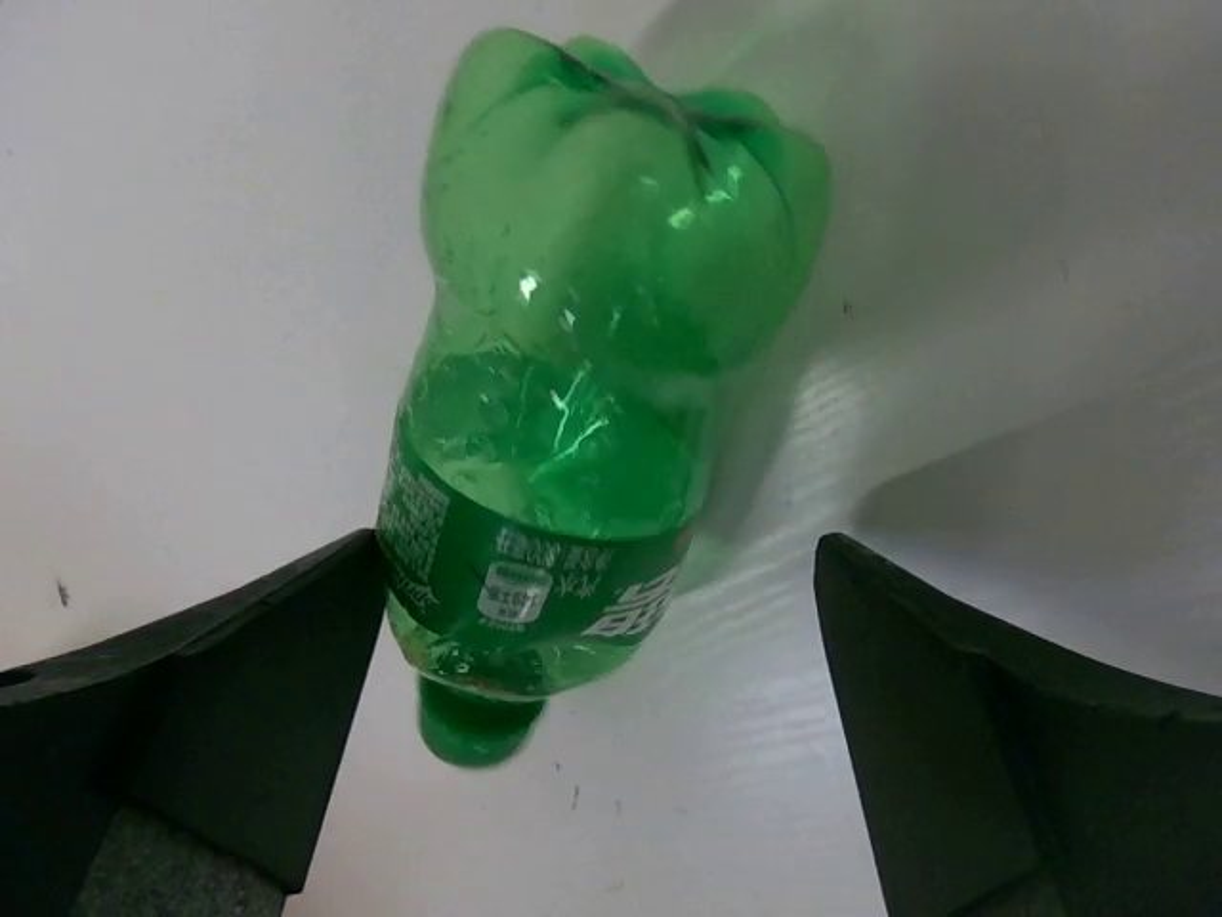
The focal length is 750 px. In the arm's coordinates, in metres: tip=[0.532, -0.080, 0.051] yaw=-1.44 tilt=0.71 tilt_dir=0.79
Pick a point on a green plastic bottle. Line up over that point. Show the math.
Green plastic bottle: at (573, 383)
Spot straight below the gripper: (598, 549)
Error right in the image: about 0.009 m, ignoring height (the point only appears left of the landing spot because of the viewpoint)
Error up in the image: about 0.039 m
Image right, in the arm's axes = (cos(yaw), sin(yaw)) = (cos(-1.44), sin(-1.44)) = (0.130, -0.991)
Image up, in the arm's axes = (-sin(yaw), cos(yaw)) = (0.991, 0.130)
Move = error right * image right + error up * image up = 0.009 * (0.130, -0.991) + 0.039 * (0.991, 0.130) = (0.040, -0.004) m
Goal = tip + move = (0.532, -0.080) + (0.040, -0.004) = (0.572, -0.084) m
Length of the move = sqrt(0.040^2 + (-0.004)^2) = 0.040 m
Lined up before moving (within 0.02 m)? 0.040 >= 0.02, so no
